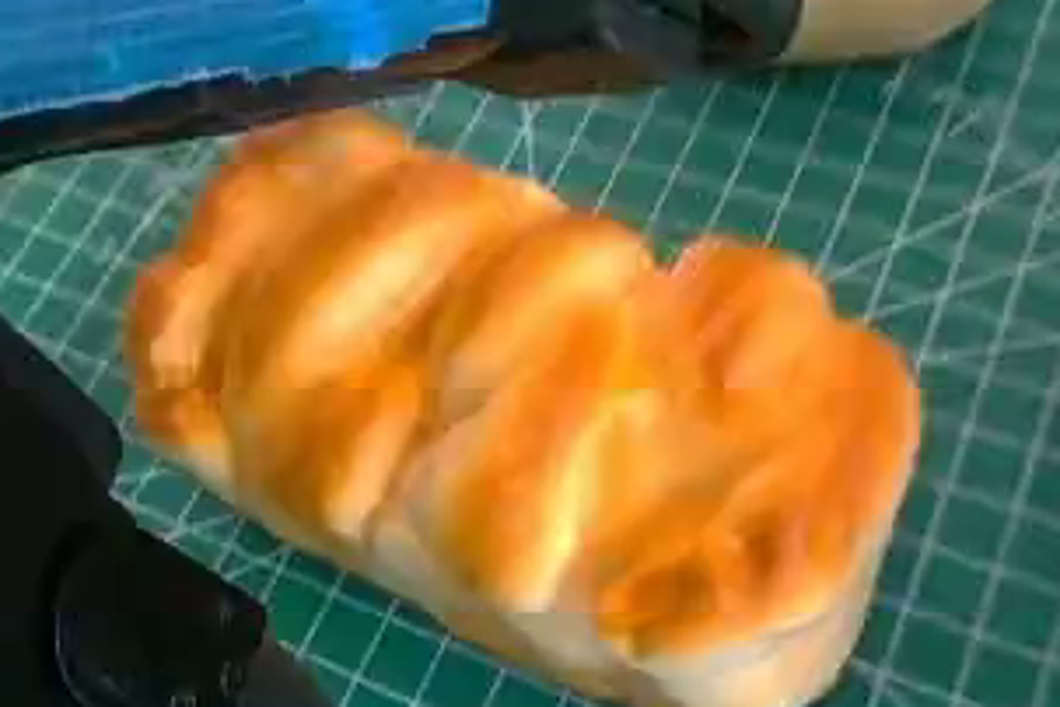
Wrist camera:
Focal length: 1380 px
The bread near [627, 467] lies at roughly 17 cm from the camera.
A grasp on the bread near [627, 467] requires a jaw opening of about 6 cm.
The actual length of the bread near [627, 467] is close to 11 cm.
